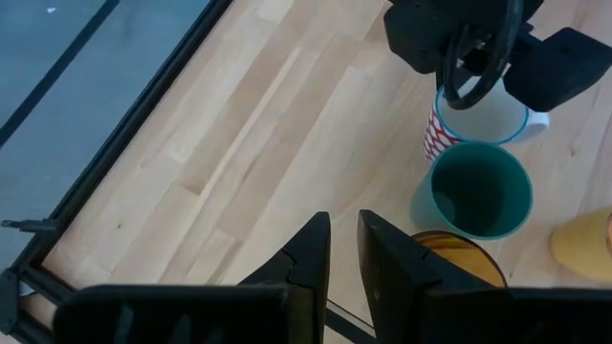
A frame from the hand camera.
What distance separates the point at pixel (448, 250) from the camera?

0.247m

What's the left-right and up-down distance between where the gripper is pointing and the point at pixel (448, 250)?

0.102m to the right, 0.086m down

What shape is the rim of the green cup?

Round

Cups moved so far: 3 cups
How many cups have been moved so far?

3 cups

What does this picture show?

It shows a wooden tabletop seen from above, with several cups grouped on the right and black gripper parts at the edges of the view.

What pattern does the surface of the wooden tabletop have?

It has light and darker wood strips joined together in long, parallel planks.

